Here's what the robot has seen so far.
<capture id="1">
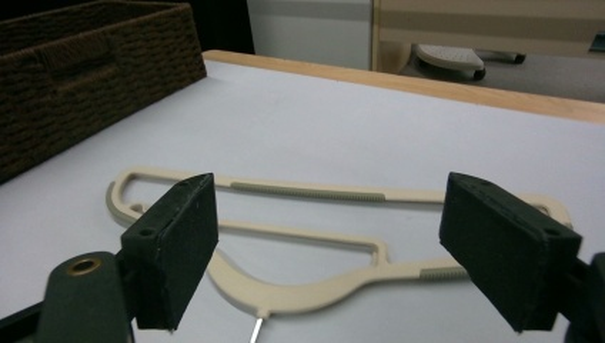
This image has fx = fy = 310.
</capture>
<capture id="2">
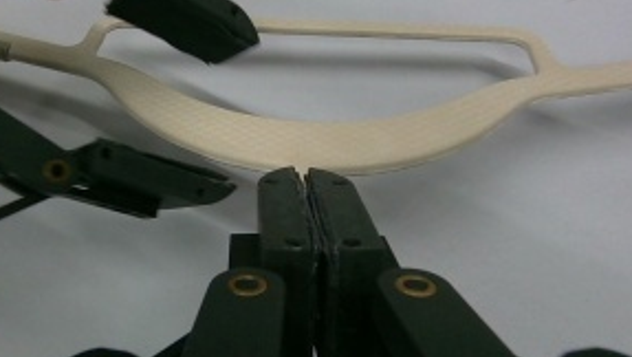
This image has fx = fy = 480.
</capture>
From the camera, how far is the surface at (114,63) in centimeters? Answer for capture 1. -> 41.9 cm
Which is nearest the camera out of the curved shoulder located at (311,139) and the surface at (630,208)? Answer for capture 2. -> The curved shoulder located at (311,139)
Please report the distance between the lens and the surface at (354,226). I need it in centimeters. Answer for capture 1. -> 26.2 cm
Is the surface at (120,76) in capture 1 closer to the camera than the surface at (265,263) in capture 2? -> No
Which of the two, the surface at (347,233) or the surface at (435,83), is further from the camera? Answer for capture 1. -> The surface at (435,83)
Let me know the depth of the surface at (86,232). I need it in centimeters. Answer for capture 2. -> 14.9 cm
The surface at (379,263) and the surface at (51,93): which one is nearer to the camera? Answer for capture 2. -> The surface at (379,263)
